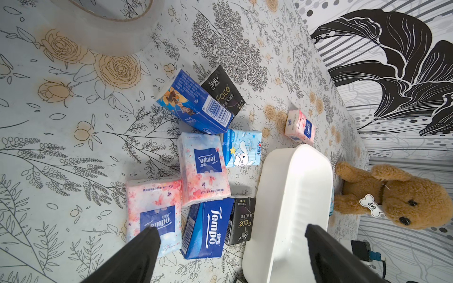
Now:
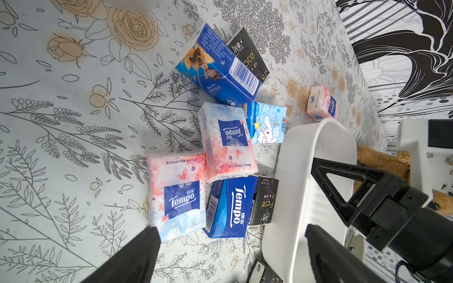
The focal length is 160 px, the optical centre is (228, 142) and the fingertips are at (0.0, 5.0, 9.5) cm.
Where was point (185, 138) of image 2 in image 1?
[164, 164]
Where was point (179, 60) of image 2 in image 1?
[160, 96]
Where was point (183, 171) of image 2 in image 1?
[159, 197]
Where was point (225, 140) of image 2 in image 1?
[199, 168]
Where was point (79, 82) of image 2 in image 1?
[65, 119]
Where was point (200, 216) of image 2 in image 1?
[175, 239]
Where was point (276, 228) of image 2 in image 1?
[255, 245]
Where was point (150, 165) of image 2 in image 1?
[128, 193]
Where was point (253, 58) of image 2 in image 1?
[229, 91]
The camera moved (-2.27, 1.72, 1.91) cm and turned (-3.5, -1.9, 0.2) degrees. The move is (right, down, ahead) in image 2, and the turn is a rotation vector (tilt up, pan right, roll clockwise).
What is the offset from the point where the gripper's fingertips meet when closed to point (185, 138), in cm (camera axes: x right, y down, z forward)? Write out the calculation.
Match in image 1: (164, 164)
Lens distortion: small, but non-square pixels can throw off triangulation
Depth ~ 17.8 cm
Right of the camera = (x - centre x) * depth / focal length = (185 - 228) * 17.8 / 160 = -4.8 cm
Down from the camera = (y - centre y) * depth / focal length = (138 - 142) * 17.8 / 160 = -0.4 cm
From the fingertips = (right, down, depth) - fingertips = (-4.8, -0.4, 17.8) - (0.0, 5.0, 9.5) = (-4.8, -5.4, 8.3) cm
Would the fingertips close on that exact spot? no
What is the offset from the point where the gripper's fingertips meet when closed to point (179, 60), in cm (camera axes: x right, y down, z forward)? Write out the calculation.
Match in image 1: (160, 96)
Lens distortion: small, but non-square pixels can throw off triangulation
Depth ~ 15.5 cm
Right of the camera ~ -4.8 cm
Down from the camera ~ -7.4 cm
From the fingertips = (right, down, depth) - fingertips = (-4.8, -7.4, 15.5) - (0.0, 5.0, 9.5) = (-4.8, -12.4, 6.0) cm
Would the fingertips close on that exact spot? no
